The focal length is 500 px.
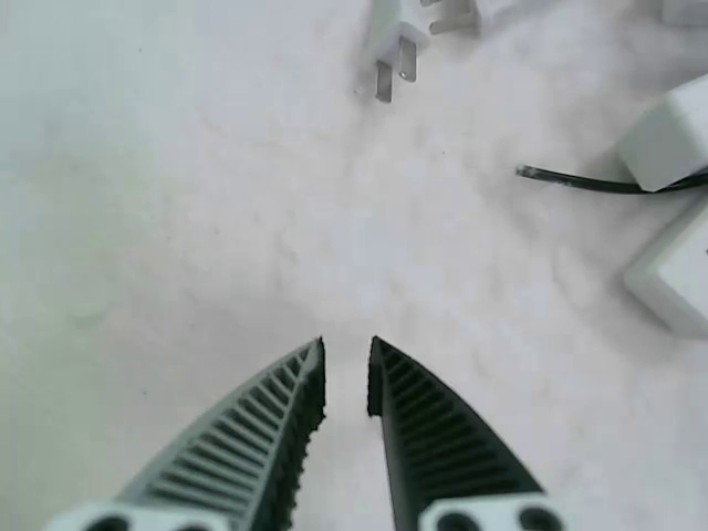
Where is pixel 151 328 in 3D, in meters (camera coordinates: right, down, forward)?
(-0.071, 0.019, 0.173)

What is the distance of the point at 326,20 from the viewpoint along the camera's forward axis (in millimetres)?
172

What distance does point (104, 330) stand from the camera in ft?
0.574

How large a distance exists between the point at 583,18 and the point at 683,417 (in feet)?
0.419

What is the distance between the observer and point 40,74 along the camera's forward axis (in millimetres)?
186

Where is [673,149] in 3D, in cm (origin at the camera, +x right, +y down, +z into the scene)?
(8.6, -3.3, 13.7)

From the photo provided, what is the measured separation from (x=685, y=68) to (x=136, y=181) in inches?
7.26

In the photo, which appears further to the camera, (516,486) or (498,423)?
(498,423)

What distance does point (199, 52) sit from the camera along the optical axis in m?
0.178

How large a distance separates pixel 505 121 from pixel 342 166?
0.180ft

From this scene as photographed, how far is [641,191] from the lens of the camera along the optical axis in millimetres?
154

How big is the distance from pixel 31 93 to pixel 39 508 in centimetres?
14.9

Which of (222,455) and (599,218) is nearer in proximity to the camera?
(222,455)

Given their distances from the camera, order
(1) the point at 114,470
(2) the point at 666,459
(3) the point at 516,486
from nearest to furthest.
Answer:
(3) the point at 516,486 → (2) the point at 666,459 → (1) the point at 114,470

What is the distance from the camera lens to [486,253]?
0.526ft

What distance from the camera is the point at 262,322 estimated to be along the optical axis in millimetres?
168

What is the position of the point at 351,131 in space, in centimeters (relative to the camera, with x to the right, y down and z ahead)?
(-0.2, -4.8, 16.9)

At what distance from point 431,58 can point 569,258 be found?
3.12 inches

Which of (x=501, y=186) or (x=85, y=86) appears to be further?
(x=85, y=86)

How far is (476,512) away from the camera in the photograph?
0.074m

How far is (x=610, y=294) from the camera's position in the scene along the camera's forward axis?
0.505 feet

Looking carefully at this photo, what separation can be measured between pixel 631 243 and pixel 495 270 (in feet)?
0.135

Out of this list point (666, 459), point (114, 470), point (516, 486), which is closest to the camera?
point (516, 486)
